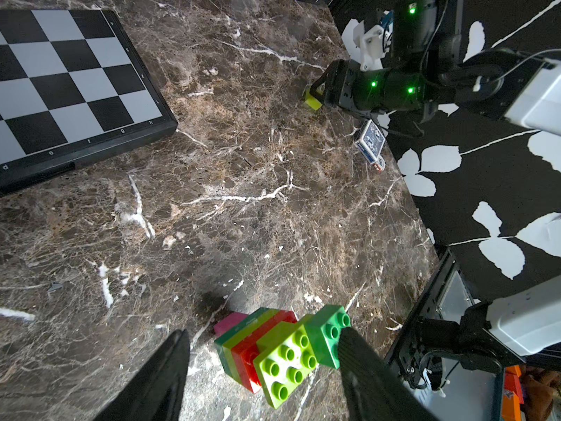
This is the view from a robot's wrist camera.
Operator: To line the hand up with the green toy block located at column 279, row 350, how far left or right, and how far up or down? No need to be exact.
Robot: 1 inch to the right / 3 inches down.
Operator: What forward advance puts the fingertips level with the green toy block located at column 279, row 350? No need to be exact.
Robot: Approx. 2 inches.
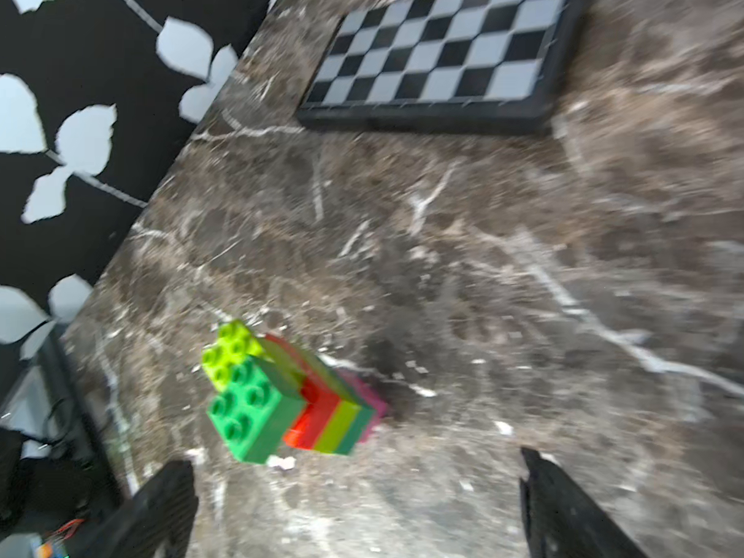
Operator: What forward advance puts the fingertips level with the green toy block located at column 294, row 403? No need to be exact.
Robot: Approx. 3 inches.
